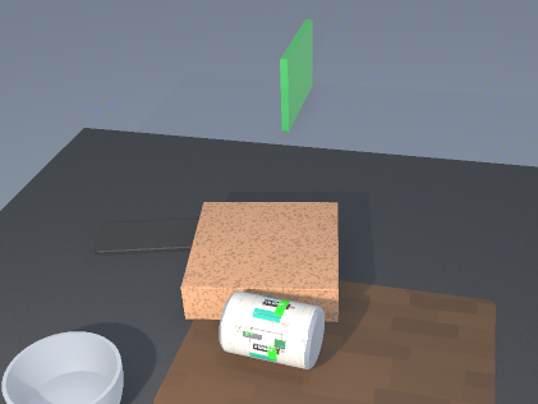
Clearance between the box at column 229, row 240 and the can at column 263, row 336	0.7 cm
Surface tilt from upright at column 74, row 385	90 deg
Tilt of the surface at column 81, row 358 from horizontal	76 deg
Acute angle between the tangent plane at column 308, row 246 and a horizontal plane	0 deg
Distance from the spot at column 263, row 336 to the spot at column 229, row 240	19.6 cm
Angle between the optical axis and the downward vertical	57 deg
